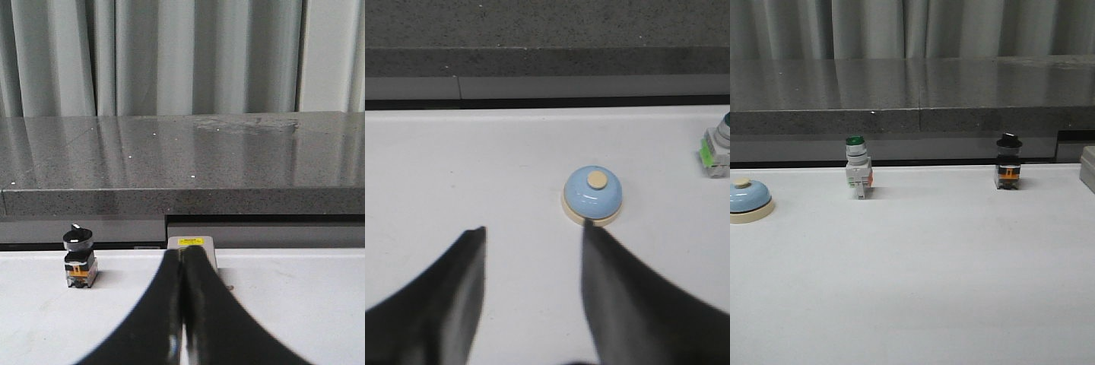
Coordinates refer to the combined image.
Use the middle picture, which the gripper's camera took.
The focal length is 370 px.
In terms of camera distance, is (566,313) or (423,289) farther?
(566,313)

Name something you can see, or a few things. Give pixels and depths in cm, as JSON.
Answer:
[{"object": "bell", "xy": [593, 195], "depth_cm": 36.9}]

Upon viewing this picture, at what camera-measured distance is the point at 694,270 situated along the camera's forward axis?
36.9 cm

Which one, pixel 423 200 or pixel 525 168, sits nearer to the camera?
pixel 423 200

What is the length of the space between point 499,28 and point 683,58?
0.678ft

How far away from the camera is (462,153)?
1.413 ft

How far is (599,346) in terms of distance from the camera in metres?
0.098

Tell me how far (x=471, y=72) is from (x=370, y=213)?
0.610ft

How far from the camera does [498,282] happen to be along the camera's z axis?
0.350 m

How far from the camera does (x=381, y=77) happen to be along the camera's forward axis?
0.425 metres

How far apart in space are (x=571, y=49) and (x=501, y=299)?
26.4 centimetres

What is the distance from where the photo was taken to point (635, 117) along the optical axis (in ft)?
1.562

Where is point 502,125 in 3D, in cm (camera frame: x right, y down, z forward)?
(-5.6, -7.1, 45.9)

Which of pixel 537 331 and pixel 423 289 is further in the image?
pixel 537 331

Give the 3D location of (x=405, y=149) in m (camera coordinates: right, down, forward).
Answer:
(-0.166, -0.039, 0.430)

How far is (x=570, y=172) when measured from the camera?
426 mm

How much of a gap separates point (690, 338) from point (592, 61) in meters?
0.384

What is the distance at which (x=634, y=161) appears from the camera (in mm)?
438
